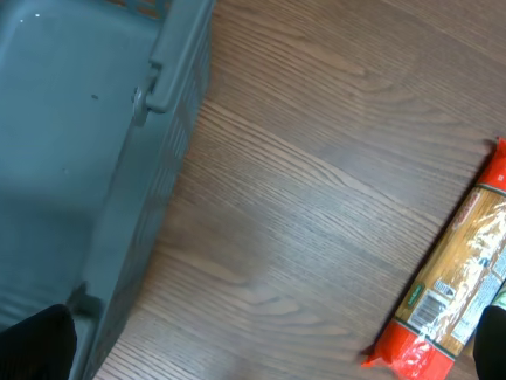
I need to know whether the pasta pack is less than 0.7 m from the hand's fingertips. Reply YES or NO. YES
